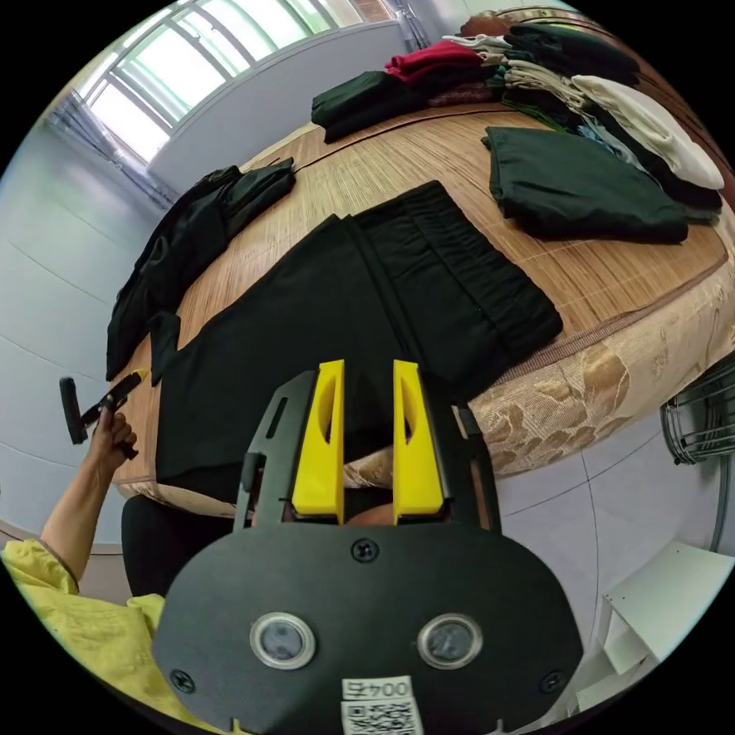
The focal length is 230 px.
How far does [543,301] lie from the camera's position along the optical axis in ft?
0.580

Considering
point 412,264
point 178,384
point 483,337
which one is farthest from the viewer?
point 178,384

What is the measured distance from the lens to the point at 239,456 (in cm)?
27.8

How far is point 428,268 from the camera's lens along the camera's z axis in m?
0.246

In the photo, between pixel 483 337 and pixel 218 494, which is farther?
pixel 218 494

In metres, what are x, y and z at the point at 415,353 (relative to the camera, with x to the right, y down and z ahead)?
(0.045, -0.013, 0.213)

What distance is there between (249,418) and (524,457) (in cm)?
35.3

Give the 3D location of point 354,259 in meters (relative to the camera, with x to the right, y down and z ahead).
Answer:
(-0.018, -0.143, 0.286)

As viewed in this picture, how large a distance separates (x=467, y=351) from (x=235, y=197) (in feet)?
2.864

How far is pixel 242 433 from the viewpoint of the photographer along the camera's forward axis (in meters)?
0.287

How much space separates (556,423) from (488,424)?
0.080 m

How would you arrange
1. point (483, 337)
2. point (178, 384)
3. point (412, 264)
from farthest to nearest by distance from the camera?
point (178, 384)
point (412, 264)
point (483, 337)

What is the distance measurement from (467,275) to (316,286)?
19.2 cm

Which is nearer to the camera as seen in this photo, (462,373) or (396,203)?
(462,373)

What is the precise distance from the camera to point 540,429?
7.81 inches

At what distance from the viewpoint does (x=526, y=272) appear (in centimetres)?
24.1

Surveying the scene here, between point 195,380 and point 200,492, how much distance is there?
0.671 feet

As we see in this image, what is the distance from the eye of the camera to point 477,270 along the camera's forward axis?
8.65 inches

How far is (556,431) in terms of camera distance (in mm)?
195

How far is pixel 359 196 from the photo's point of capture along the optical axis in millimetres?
419

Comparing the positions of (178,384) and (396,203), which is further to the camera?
(178,384)

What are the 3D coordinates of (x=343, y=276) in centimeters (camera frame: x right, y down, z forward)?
(-3.1, -11.7, 28.5)

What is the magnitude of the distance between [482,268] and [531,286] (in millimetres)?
57
